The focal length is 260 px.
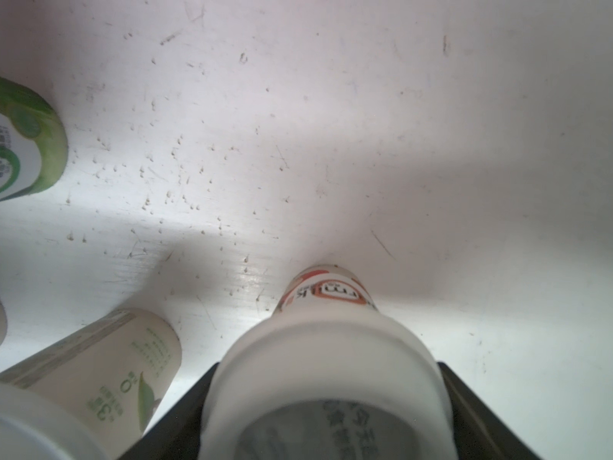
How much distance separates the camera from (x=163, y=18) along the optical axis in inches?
4.48

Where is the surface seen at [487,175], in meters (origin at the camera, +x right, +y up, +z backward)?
(0.090, 0.025, -0.120)

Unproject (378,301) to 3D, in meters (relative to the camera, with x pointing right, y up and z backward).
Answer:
(0.039, -0.036, -0.137)

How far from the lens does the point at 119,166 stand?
12.8 centimetres

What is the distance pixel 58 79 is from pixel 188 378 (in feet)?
0.489

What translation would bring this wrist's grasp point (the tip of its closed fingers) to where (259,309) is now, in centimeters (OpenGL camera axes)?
(-3.3, 1.0, -4.6)

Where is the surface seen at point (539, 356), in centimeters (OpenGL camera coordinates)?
(13.5, -6.8, -13.9)

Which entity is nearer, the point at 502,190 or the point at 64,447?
the point at 64,447

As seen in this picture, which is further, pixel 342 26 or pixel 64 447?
pixel 342 26

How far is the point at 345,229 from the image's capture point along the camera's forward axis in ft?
0.424

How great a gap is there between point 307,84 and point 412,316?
122 mm

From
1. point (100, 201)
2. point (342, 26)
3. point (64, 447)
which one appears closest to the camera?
point (64, 447)

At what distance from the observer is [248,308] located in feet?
0.462

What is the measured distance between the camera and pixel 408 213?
4.96 inches

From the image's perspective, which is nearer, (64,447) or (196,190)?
(64,447)

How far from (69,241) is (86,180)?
31 mm

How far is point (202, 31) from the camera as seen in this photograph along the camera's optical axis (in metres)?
0.114

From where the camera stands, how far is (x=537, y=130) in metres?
0.115

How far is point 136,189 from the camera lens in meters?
0.130

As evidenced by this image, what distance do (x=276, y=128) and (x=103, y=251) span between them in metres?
0.104

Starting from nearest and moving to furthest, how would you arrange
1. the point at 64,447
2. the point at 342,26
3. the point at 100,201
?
the point at 64,447
the point at 342,26
the point at 100,201

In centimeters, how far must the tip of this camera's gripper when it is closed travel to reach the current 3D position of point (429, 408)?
4.5

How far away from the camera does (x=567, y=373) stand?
5.52 inches

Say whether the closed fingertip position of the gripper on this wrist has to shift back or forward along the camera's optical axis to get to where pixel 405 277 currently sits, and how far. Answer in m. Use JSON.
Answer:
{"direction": "forward", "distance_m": 0.038}

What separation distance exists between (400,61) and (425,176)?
0.050 meters

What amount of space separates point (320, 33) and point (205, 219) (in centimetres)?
9.6

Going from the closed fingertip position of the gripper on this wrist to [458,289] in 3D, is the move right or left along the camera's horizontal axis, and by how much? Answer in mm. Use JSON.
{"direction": "right", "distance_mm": 74}
